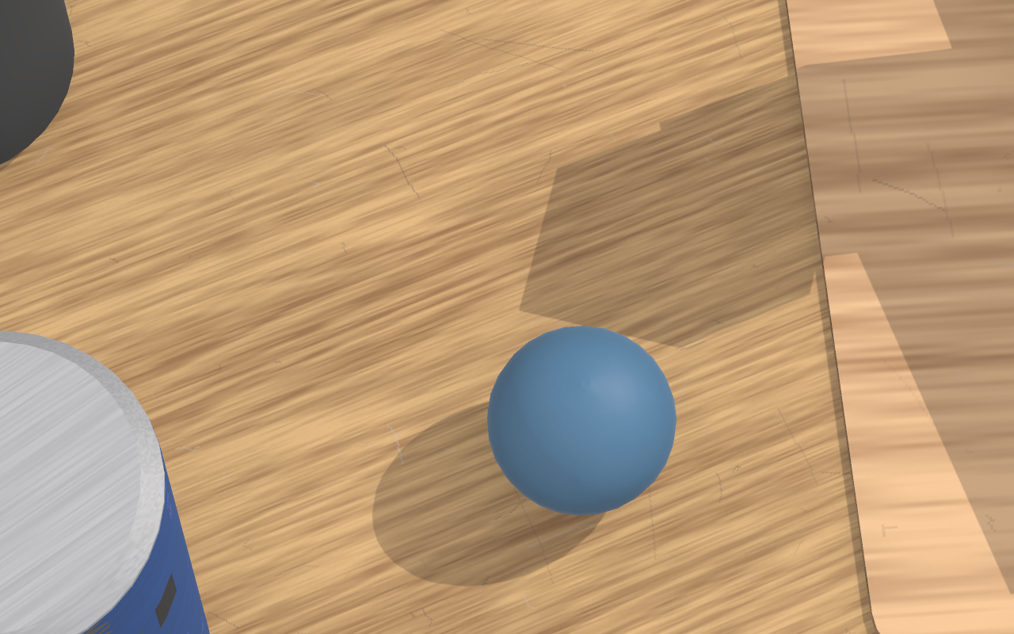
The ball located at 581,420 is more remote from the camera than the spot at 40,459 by four inches.
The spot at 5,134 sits twenty-six inches from the camera.
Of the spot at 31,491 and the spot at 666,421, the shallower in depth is the spot at 31,491.
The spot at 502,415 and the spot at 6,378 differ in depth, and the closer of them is the spot at 6,378.
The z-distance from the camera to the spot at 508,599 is twenty-five inches.
